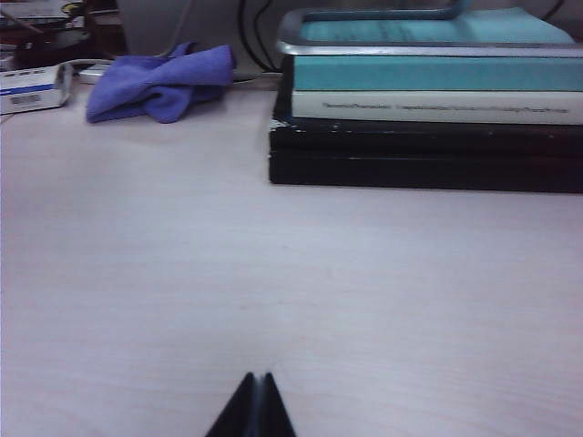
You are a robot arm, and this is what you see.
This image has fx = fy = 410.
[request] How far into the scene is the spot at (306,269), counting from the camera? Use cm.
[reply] 28.7 centimetres.
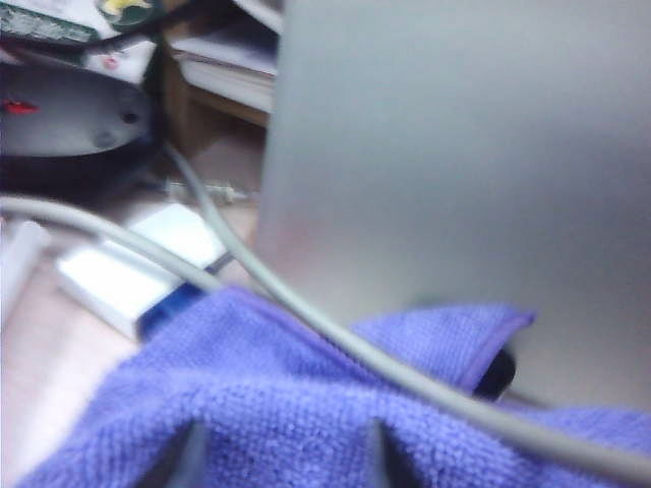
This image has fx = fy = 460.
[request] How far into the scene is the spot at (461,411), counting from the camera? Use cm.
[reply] 11.8 centimetres.
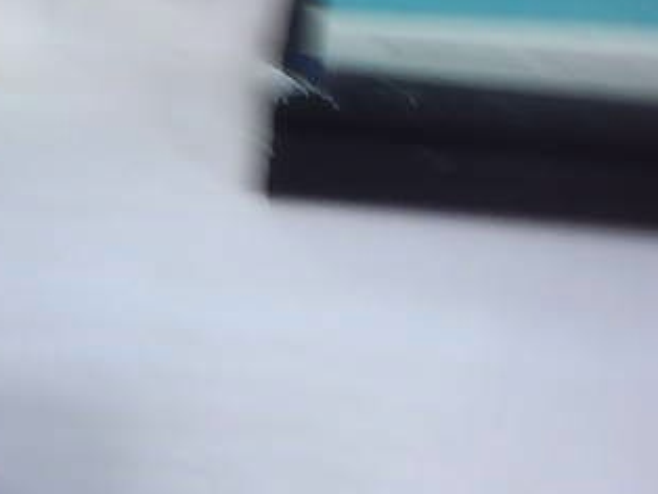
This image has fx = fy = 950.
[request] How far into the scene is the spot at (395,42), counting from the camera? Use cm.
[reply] 39.9 centimetres.
